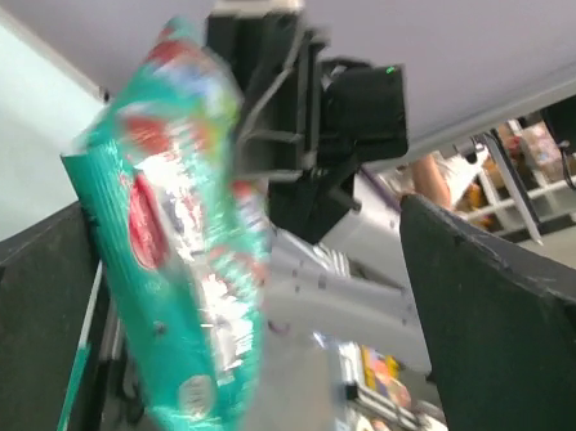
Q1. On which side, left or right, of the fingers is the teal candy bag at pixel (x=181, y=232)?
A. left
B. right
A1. A.

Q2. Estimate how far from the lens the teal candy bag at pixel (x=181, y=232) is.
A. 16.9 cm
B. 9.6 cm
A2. A.

